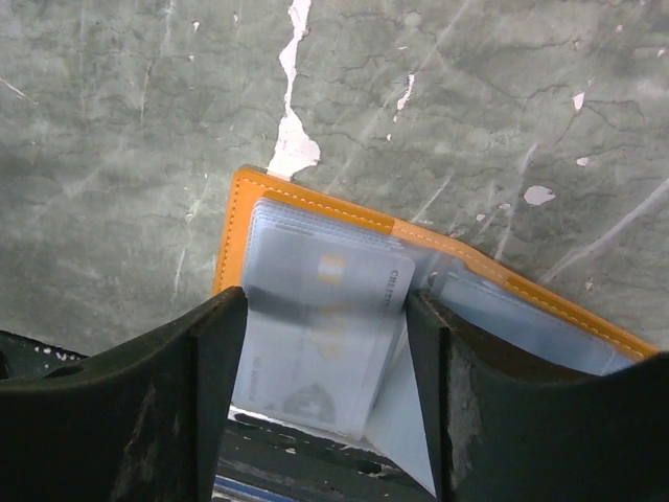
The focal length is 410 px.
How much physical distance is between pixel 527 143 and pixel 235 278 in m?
0.12

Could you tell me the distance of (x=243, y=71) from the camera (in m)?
0.13

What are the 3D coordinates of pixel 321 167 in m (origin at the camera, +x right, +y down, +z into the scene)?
(-0.007, -0.027, 0.138)

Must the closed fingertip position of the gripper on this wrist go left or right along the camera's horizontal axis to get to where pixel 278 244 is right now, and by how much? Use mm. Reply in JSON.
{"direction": "left", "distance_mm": 19}

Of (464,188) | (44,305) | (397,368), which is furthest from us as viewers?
(44,305)

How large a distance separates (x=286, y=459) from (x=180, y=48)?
0.633 ft

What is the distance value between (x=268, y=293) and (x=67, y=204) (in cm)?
9.3

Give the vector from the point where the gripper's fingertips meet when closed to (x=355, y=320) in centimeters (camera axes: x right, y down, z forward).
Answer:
(0.8, 1.0, 0.3)

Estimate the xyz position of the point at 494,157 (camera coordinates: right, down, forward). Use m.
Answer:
(0.047, -0.028, 0.126)

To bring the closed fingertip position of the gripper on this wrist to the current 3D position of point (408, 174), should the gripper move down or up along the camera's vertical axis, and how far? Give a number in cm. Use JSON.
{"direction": "up", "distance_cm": 4.1}

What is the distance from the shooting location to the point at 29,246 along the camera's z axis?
18.1 centimetres

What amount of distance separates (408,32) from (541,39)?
0.04 metres

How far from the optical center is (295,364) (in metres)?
0.17

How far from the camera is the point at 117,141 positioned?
0.15 m

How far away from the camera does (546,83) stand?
11.4cm

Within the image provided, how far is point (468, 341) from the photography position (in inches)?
3.63

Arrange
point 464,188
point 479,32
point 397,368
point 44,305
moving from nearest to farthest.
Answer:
point 479,32 → point 464,188 → point 397,368 → point 44,305

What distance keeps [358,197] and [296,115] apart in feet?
0.11

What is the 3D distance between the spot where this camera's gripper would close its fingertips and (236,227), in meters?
0.04

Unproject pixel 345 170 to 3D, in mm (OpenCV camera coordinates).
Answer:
(1, -26, 137)

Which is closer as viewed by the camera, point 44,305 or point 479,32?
point 479,32

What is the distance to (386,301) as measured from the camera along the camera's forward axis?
0.485ft

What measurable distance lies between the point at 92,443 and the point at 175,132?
11.0 centimetres

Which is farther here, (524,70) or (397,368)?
(397,368)

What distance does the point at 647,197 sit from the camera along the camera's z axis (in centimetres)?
12.3

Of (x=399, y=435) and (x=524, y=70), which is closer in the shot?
(x=524, y=70)

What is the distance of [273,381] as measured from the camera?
0.553 ft
